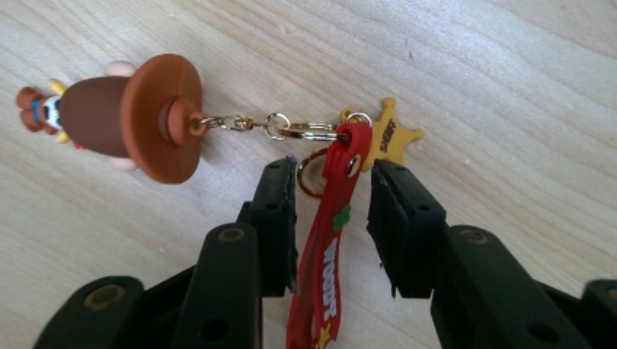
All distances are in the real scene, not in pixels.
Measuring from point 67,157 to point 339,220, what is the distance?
0.111m

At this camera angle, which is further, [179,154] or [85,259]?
[85,259]

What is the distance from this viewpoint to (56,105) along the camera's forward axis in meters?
0.108

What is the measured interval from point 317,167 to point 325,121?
18 mm

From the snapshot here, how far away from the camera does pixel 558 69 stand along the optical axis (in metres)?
0.117

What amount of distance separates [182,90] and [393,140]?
0.075 m

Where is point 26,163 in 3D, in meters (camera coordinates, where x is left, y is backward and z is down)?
(0.113, -0.126, -0.004)

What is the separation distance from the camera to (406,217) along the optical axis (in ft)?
0.240

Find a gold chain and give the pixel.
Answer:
(251,125)

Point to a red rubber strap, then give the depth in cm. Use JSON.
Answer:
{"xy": [328, 240], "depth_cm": 11.1}

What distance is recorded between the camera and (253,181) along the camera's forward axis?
12.7 cm

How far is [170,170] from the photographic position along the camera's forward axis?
0.334ft

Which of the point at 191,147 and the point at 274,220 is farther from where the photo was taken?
the point at 191,147

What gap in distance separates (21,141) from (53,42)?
41mm

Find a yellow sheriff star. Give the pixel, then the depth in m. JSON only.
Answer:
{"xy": [392, 135], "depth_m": 0.116}

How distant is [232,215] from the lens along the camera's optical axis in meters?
0.130

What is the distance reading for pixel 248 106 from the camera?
121mm

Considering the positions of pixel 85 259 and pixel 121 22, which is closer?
pixel 121 22

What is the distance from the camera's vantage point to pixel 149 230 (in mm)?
132

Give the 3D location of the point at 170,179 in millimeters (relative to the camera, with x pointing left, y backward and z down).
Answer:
(44, -102, 2)
